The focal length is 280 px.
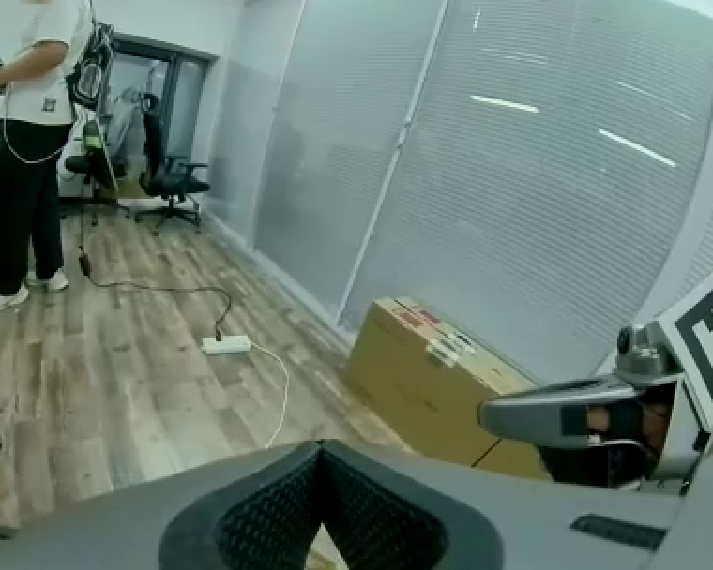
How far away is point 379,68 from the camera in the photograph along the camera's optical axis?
1328 mm

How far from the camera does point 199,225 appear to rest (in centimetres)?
248.5

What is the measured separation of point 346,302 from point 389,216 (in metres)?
0.55

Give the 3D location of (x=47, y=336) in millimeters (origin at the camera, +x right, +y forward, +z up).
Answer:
(-1326, 789, -206)

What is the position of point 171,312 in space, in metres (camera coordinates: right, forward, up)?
(-0.965, 1.287, -0.135)

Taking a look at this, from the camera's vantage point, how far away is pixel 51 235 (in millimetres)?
937

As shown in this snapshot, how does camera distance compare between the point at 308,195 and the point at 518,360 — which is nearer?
the point at 518,360

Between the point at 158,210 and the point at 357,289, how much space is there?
7.035 ft

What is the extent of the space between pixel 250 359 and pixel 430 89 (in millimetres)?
1511

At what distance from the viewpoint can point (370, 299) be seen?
5.040ft

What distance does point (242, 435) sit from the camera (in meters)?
0.87

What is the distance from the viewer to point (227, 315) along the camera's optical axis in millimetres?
1446

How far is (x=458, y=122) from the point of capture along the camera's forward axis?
3.732ft

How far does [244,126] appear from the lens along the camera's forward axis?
2166 mm

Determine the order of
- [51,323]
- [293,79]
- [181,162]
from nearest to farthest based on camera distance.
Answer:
[51,323] → [293,79] → [181,162]

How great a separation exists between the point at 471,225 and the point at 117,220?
2.80 metres

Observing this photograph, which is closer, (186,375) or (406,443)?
(186,375)

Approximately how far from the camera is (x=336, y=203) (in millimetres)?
1620

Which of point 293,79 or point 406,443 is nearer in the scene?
point 406,443

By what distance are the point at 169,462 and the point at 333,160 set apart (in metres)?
1.65

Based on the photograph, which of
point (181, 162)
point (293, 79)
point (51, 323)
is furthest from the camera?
point (181, 162)

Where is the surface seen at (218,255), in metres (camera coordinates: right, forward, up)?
(-1.080, 2.066, 0.243)

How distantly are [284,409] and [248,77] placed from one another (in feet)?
8.67
